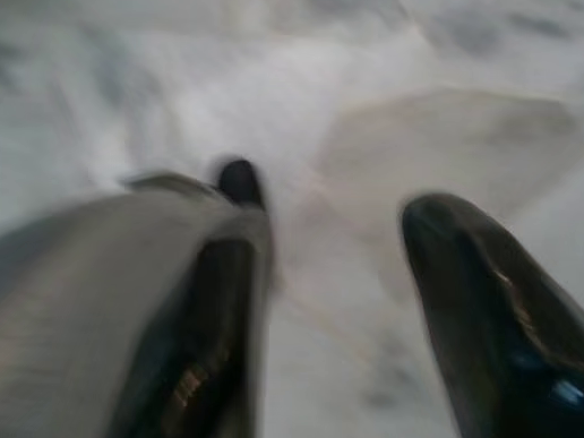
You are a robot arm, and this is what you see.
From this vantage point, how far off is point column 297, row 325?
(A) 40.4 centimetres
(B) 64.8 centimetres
B
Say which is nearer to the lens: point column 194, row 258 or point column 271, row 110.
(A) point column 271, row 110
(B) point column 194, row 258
B
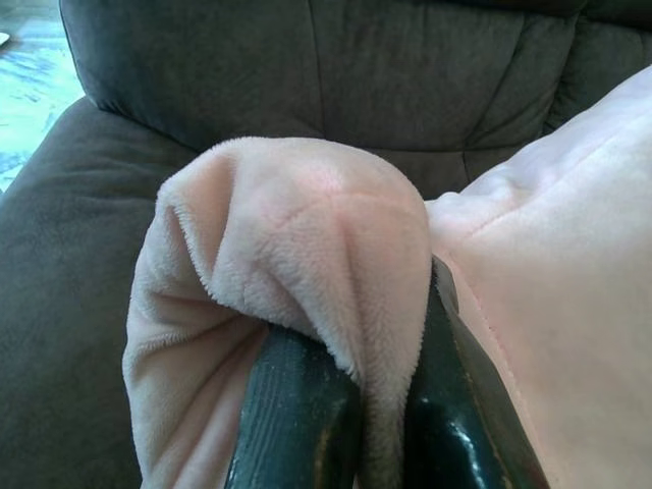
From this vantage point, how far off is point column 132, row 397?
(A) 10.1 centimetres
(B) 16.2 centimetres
A
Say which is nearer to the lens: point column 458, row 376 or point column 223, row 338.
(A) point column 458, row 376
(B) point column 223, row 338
A
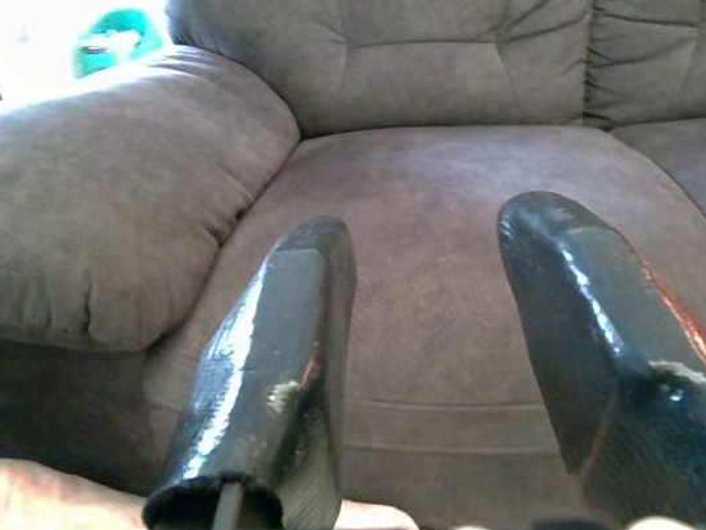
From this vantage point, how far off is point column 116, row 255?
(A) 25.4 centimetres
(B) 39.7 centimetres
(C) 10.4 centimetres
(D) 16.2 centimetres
B
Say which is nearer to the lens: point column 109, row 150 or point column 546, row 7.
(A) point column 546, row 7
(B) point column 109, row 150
B
